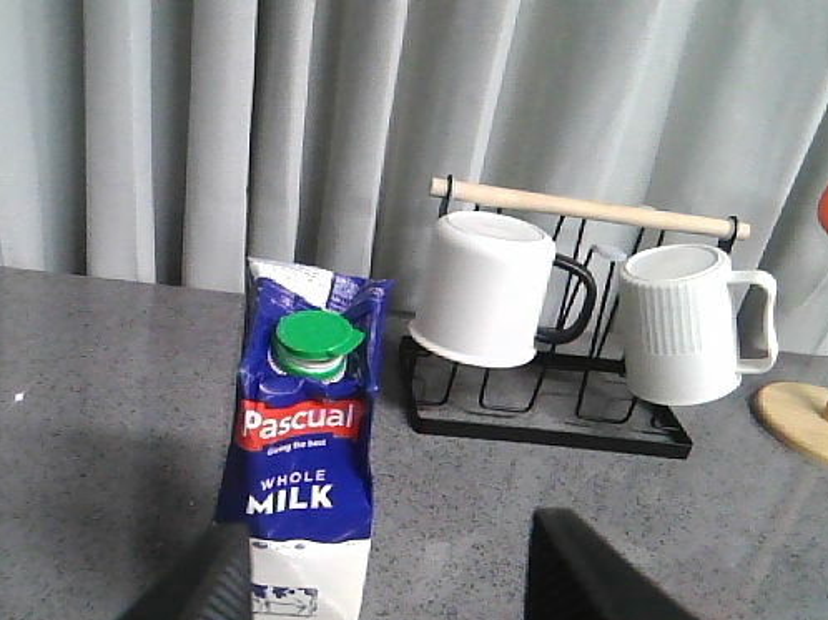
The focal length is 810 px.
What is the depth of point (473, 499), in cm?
56.4
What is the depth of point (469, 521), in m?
0.54
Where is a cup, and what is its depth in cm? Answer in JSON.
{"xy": [675, 306], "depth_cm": 57.1}
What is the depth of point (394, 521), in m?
0.53
